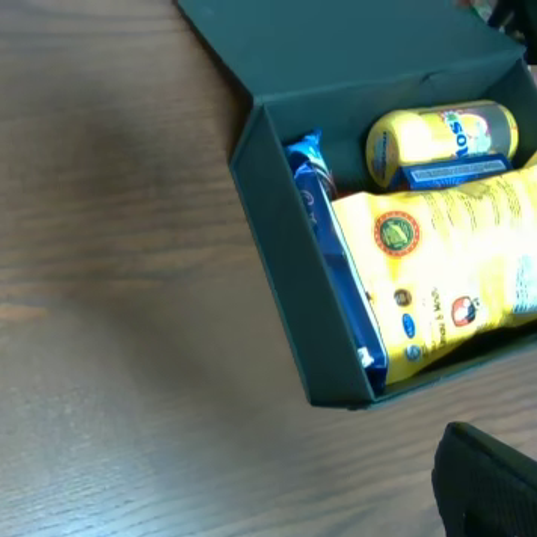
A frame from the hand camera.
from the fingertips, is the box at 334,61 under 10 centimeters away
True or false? false
